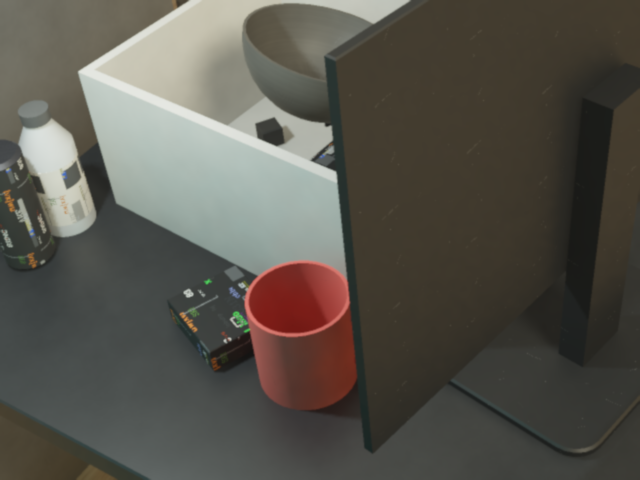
measured depth of the mug at x=307, y=356:
84.9 cm
the bottle at x=55, y=171 depth from viewpoint:
104.3 cm
point-to-point distance the can at x=21, y=213–the mug at x=307, y=356:
35.0 cm
the monitor at x=493, y=212 observed depth:
70.2 cm
distance from camera to the can at x=21, y=213:
101.5 cm
estimated 3D distance, the bottle at x=55, y=171 to point x=613, y=29:
57.8 cm
